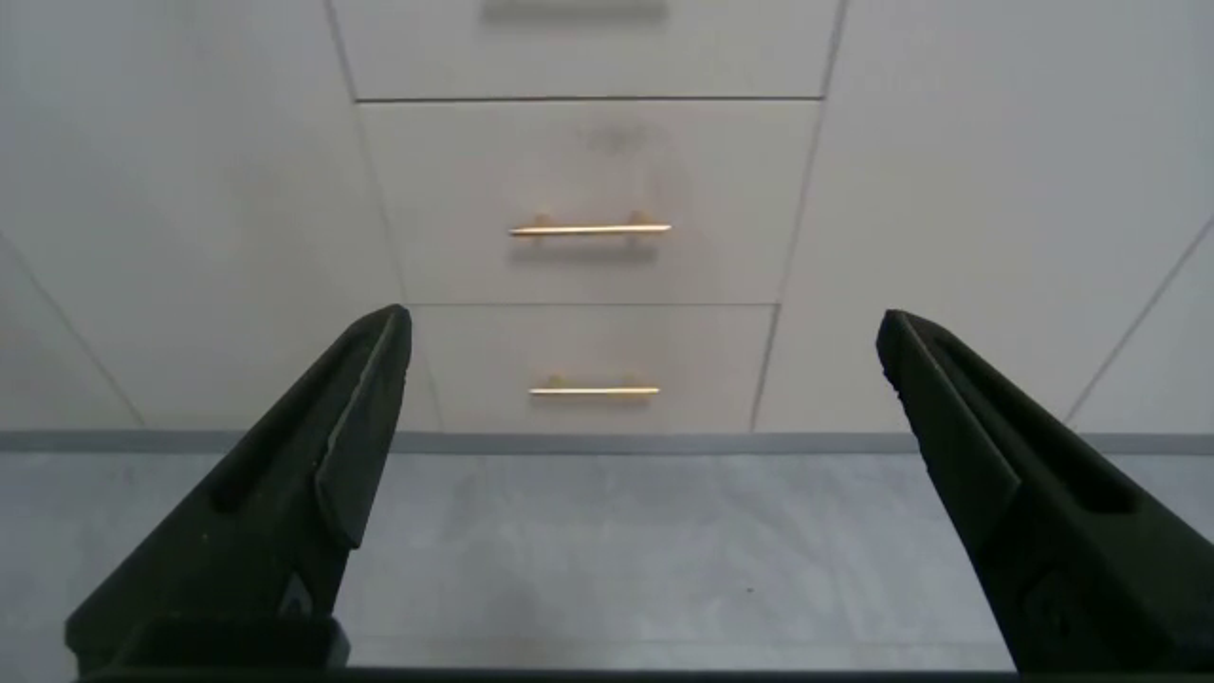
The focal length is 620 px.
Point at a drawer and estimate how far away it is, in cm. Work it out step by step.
Position in the image: (431, 48)
Edge pixels: (346, 49), (829, 49)
Apparent size = 829 − 346 = 483 px
Actual size ≈ 41.2 cm
Depth = focal length × actual size ÷ apparent size = 620 × 41.2 ÷ 483 = 52.9 cm
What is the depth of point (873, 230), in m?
0.657
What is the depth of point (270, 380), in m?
0.806
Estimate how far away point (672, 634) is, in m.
0.732
